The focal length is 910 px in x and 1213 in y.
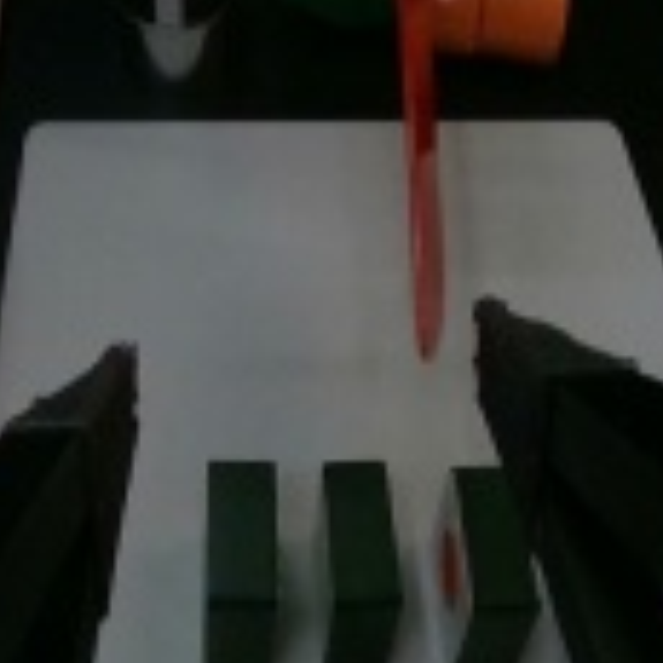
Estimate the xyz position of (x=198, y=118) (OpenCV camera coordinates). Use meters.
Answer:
(-0.059, -0.072, 0.397)

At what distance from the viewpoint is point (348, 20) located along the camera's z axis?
437 millimetres

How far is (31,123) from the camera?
1.280 feet

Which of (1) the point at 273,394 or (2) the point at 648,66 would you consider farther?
(2) the point at 648,66

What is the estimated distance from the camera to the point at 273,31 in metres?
0.43

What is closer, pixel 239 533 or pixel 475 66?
pixel 239 533

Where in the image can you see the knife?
(412, 37)

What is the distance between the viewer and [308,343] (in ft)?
1.12

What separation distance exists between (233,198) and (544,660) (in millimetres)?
178

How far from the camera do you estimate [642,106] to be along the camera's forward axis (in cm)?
42.6

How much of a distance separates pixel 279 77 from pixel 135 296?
0.392 ft

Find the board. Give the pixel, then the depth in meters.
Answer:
(245, 296), 0.348 meters

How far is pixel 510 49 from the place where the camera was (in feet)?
1.41

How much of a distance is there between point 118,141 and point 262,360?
107 millimetres

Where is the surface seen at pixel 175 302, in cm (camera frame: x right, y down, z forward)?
(-6.0, -0.9, 34.4)

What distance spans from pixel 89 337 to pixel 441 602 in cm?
14.4

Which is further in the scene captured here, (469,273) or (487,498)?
(469,273)

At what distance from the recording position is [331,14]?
435 mm

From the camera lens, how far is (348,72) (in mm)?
423
